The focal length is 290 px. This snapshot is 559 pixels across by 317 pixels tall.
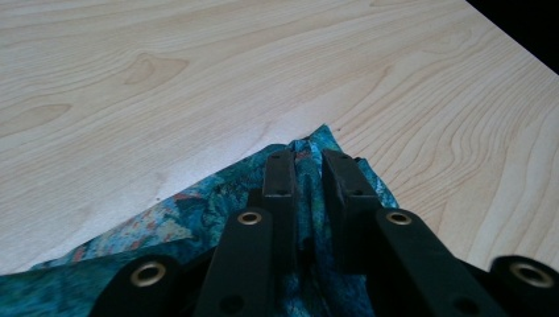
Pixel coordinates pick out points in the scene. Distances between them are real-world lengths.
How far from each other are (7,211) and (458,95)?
0.28 metres

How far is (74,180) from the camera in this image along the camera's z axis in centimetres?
12.9

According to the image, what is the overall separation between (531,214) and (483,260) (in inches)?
2.22

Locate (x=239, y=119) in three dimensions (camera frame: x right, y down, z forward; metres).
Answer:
(-0.023, -0.022, 0.164)

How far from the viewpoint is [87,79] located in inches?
6.07

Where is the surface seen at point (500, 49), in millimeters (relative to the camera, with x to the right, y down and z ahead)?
(204, -101, 263)

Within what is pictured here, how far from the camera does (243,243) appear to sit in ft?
0.20

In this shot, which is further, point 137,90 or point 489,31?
point 489,31

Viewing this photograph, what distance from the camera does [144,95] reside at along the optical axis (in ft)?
0.52

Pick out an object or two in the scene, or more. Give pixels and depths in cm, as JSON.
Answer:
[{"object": "cloth", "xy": [198, 218], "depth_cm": 10.4}]

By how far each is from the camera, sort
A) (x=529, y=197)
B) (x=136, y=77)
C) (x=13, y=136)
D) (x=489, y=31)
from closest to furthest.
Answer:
(x=13, y=136), (x=136, y=77), (x=529, y=197), (x=489, y=31)

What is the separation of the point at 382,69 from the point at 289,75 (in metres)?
0.08

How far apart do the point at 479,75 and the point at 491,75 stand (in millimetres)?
13

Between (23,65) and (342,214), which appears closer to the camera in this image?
(342,214)

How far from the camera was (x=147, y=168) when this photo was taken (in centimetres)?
13.9

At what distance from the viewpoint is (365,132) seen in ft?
0.59

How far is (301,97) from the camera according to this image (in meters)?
0.18

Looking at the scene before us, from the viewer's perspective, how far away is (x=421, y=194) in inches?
6.56
